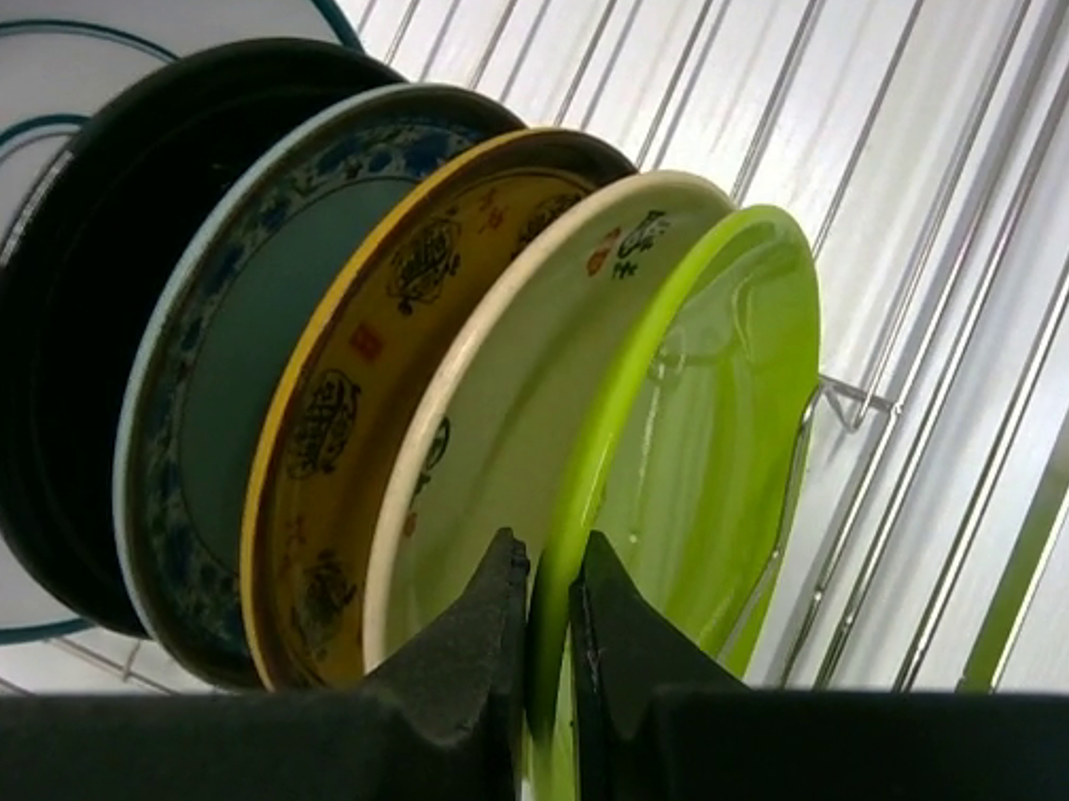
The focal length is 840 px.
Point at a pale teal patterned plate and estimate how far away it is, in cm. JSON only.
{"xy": [261, 263], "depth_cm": 15.2}
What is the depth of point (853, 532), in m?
0.263
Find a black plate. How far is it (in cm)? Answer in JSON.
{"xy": [102, 234], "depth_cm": 15.6}
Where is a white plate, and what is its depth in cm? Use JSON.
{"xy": [18, 15], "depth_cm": 16.6}
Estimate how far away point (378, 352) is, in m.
0.154
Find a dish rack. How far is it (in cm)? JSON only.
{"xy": [974, 90], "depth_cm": 27.2}
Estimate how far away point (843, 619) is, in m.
0.258
